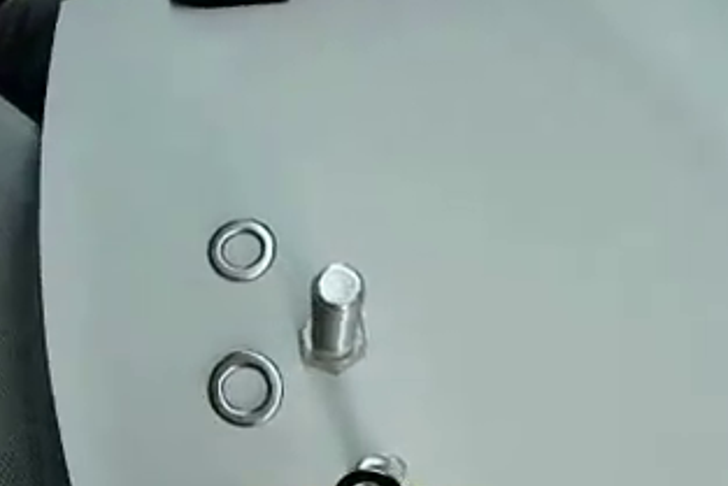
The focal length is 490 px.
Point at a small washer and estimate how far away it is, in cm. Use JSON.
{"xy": [247, 226], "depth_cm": 26.1}
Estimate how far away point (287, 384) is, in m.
0.23
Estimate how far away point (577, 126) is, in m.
0.32
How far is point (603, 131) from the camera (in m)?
0.32
